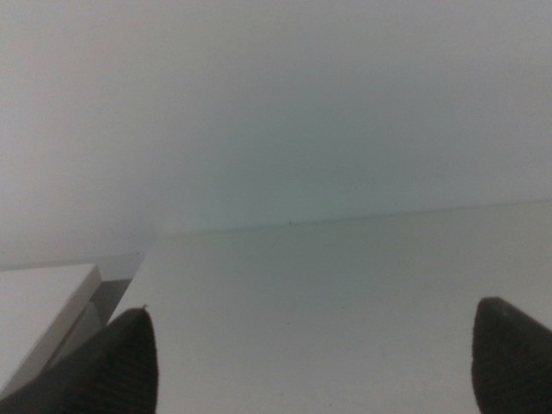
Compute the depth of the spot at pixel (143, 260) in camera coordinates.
approx. 27.3 in
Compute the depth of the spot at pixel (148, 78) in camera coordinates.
approx. 23.8 in
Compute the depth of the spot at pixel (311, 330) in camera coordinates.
approx. 17.9 in
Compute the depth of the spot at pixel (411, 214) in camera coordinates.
approx. 25.5 in
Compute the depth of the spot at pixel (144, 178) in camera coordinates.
approx. 25.9 in
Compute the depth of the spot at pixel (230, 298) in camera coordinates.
approx. 20.7 in
